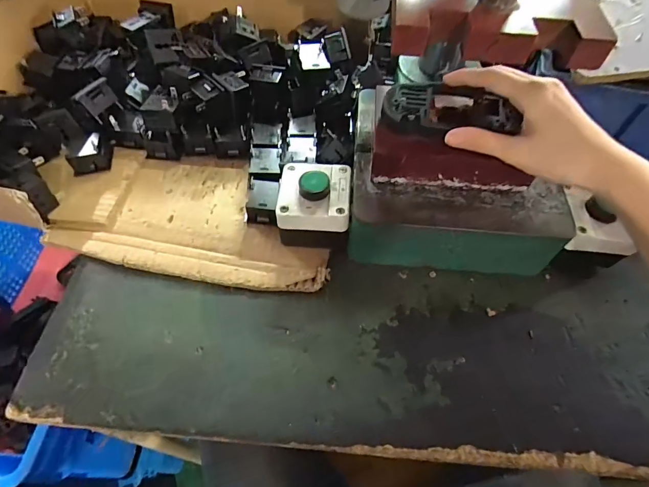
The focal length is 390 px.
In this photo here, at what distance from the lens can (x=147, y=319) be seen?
341 millimetres

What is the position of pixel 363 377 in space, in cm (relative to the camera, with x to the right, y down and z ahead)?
(3.2, 11.3, 32.5)

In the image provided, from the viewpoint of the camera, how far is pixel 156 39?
0.445m

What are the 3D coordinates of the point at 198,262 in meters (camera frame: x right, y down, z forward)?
(-0.123, 0.018, 0.373)

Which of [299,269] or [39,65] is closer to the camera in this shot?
[299,269]

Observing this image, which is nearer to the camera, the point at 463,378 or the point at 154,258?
the point at 463,378

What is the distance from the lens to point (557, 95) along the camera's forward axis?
281 mm

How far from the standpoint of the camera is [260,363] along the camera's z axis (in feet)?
1.079

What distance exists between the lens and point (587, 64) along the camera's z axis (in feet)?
0.856

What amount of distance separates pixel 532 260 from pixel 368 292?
0.507ft

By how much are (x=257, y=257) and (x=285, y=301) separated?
0.183 ft

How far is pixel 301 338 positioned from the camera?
342 millimetres

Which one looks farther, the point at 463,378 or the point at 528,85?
the point at 463,378

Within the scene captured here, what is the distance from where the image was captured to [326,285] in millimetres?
372

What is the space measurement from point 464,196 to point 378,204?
8.1 centimetres

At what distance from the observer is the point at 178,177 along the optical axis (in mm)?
429

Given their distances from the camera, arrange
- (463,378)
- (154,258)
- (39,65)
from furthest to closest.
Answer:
(39,65) → (154,258) → (463,378)

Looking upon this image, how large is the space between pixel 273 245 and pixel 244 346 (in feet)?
0.344

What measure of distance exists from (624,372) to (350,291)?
240mm

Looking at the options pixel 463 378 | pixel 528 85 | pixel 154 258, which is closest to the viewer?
pixel 528 85

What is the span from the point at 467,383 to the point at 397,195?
6.81 inches

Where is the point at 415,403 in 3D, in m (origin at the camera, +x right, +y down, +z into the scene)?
(0.073, 0.131, 0.316)

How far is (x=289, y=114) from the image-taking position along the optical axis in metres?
0.454
